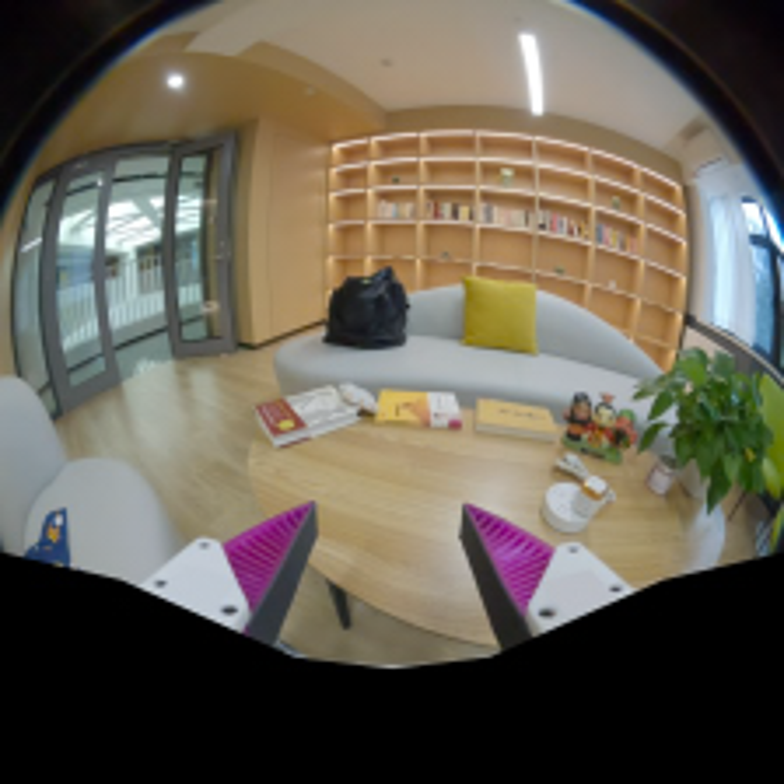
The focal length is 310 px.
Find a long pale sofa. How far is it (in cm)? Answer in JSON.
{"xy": [456, 351], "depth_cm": 138.0}
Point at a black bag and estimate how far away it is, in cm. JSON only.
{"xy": [369, 309], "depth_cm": 126.1}
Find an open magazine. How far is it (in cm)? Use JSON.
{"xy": [309, 414], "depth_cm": 65.3}
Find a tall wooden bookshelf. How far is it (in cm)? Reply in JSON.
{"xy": [509, 218], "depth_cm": 240.4}
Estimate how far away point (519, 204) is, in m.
2.33
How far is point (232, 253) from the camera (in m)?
2.13
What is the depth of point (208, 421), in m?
1.43
